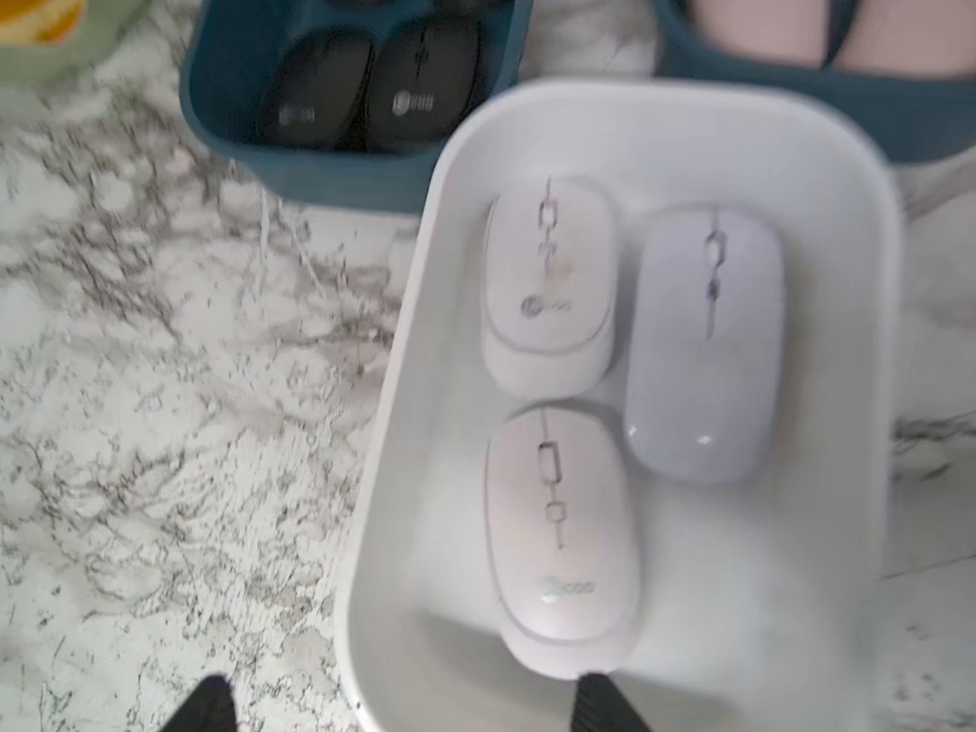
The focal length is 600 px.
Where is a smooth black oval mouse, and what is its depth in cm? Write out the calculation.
Pixel: (425, 71)
Edges: (369, 82), (476, 86)
Span in the image = √((476 - 369)² + (86 - 82)²) = 107 px
True span ≈ 5.4 cm
Depth = focal length · true span / span in the image = 600 · 5.4 / 107 = 30.3 cm
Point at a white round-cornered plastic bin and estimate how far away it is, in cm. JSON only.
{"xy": [743, 678], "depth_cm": 23.7}
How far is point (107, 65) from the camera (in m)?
0.41
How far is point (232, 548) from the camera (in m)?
0.30
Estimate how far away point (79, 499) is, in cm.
33.2
